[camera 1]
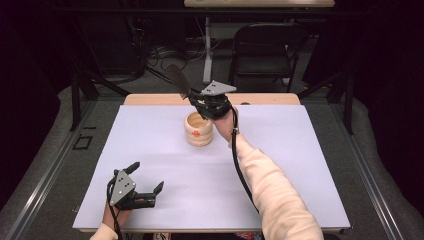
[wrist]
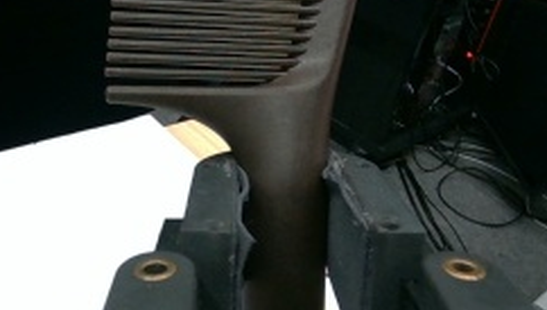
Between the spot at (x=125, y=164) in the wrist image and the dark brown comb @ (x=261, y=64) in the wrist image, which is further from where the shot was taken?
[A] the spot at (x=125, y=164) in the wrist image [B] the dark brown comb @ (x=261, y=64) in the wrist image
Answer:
A
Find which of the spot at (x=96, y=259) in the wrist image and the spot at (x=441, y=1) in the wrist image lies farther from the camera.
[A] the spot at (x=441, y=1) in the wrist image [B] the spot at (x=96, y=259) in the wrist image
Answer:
A
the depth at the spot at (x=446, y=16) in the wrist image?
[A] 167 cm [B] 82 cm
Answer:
A
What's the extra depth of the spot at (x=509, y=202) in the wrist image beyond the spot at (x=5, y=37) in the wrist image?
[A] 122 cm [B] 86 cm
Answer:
A
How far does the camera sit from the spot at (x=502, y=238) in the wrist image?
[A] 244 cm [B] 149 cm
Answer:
B
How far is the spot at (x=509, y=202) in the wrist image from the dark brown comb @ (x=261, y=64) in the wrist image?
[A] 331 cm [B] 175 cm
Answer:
B
